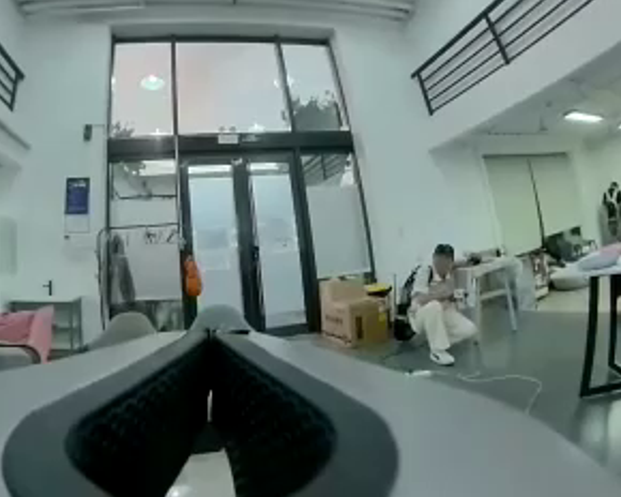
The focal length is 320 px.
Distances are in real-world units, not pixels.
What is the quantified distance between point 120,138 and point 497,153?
657.4 centimetres

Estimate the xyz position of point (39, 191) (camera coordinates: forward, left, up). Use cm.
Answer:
(286.2, 313.1, 52.3)

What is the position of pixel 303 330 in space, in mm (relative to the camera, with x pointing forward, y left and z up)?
(4500, 81, -1112)

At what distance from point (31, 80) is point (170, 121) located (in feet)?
6.726

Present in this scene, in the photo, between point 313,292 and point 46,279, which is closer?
point 46,279

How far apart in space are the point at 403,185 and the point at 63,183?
186.97 inches

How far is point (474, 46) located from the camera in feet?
13.427

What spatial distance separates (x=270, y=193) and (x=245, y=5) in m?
2.957

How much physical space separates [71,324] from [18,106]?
113.59 inches

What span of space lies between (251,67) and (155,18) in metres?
1.672

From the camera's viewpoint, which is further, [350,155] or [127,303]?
[350,155]

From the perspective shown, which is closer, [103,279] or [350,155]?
[103,279]

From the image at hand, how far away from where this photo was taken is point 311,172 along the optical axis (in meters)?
4.666

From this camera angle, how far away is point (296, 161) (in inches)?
177.47

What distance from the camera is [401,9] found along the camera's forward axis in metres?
4.844

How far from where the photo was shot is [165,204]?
3753 mm

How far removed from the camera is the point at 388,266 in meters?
4.778

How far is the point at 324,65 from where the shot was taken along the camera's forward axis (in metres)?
4.936

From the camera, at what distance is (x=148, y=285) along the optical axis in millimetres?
3620

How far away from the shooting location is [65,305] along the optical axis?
115.74 inches

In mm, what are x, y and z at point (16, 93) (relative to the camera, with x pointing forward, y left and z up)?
(2603, 3661, 1827)
